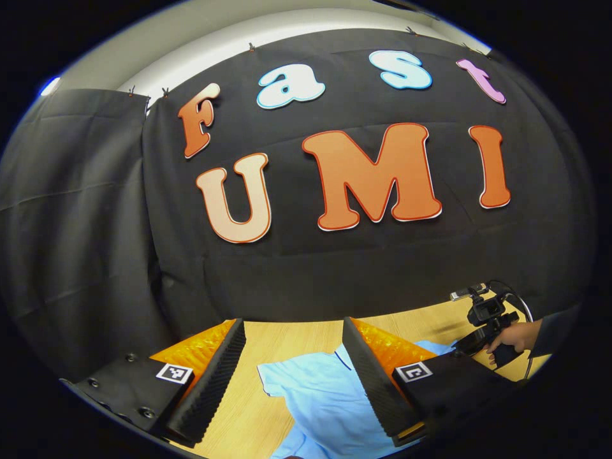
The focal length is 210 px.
Prompt: Which one is closer to the lens, pixel 177,213 or pixel 448,153, in this image? Use a full sentence.
Response: Of pixel 177,213 and pixel 448,153, nearest the camera position is pixel 448,153.

Prompt: Order pixel 326,339 and pixel 265,326 by distance to the camera: which is closest? Use a full sentence.
Response: Out of pixel 326,339 and pixel 265,326, closest to the camera is pixel 326,339.

Prompt: Compute the depth of pixel 237,176 in camera coordinates. Use inches. Use a full sentence.
Response: From the viewpoint of this photo, pixel 237,176 is 25.8 in away.

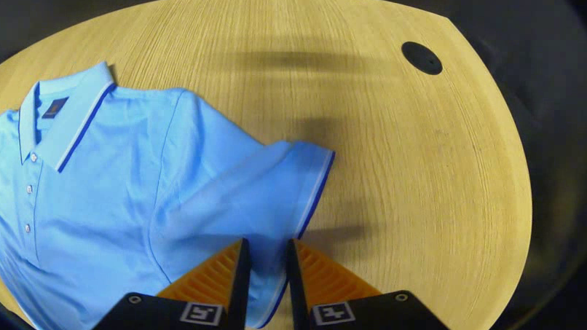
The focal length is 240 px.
Prompt: Which one is closer to the lens, pixel 445,67 or pixel 282,117, in this image? Use a full sentence.
Response: Of pixel 445,67 and pixel 282,117, nearest the camera position is pixel 282,117.

Prompt: Order pixel 344,103 and pixel 150,275 by distance to the camera: which is closest? Use a full sentence.
Response: Out of pixel 344,103 and pixel 150,275, closest to the camera is pixel 150,275.

Prompt: Compute the depth of pixel 196,313 in camera coordinates. Use inches. Use a full sentence.
Response: From the viewpoint of this photo, pixel 196,313 is 2.4 in away.

